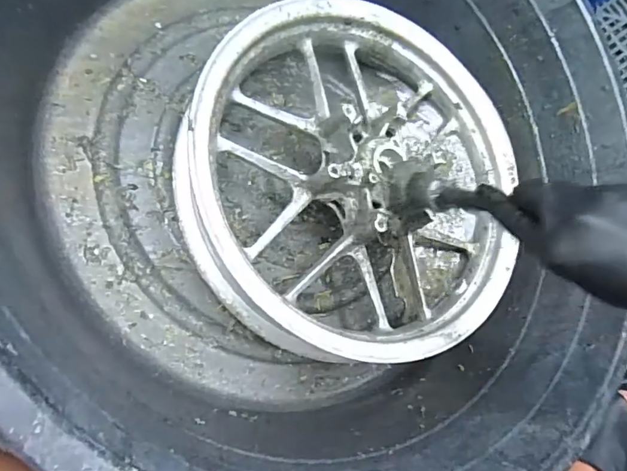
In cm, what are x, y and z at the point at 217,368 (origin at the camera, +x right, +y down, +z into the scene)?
(-9.1, 12.8, 46.9)

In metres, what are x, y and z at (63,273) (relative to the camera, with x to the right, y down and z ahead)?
(-0.206, 0.032, 0.418)

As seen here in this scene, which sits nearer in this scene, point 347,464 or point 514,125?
point 347,464

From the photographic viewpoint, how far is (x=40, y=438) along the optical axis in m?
0.225

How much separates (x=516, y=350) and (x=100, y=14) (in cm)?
53.8

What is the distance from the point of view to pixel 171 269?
0.469 meters

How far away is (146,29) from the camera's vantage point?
50.9 centimetres

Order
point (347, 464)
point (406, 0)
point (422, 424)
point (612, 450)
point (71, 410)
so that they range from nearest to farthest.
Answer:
point (71, 410), point (347, 464), point (422, 424), point (612, 450), point (406, 0)

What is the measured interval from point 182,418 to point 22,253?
0.161 meters

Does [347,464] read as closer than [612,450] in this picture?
Yes

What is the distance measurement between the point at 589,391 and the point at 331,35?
0.444 m

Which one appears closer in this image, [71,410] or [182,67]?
[71,410]

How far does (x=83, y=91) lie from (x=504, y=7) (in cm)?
46.6

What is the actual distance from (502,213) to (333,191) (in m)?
0.203

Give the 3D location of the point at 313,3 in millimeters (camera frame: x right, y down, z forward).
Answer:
(1, -239, 500)

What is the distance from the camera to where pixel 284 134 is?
1.833 ft

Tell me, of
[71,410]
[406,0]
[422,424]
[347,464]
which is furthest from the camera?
[406,0]

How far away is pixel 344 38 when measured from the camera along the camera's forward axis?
0.550 m

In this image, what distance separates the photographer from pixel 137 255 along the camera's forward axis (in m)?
0.457

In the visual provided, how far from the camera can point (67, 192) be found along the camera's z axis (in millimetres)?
447

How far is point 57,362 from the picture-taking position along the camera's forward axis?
27.9 cm

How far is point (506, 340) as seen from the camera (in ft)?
1.657

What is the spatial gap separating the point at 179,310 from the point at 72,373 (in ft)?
0.583
